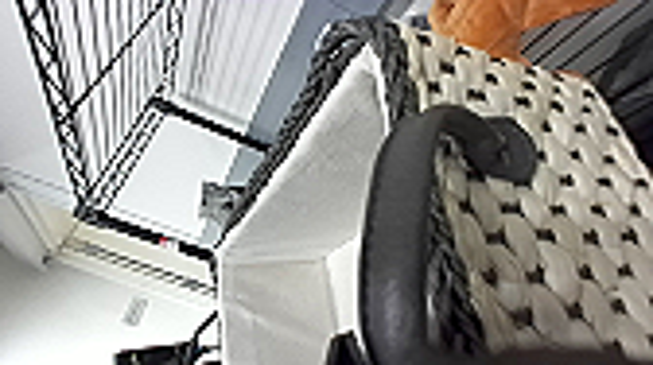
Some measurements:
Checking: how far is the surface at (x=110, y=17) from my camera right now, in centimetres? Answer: 63.5 cm
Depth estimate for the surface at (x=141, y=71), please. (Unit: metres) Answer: 0.734 m
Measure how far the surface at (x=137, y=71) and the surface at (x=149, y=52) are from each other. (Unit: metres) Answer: 0.063 m
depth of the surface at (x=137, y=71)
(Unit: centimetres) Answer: 73.4 cm
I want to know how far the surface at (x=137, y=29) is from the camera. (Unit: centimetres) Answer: 63.9 cm
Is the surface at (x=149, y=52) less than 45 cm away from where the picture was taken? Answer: no
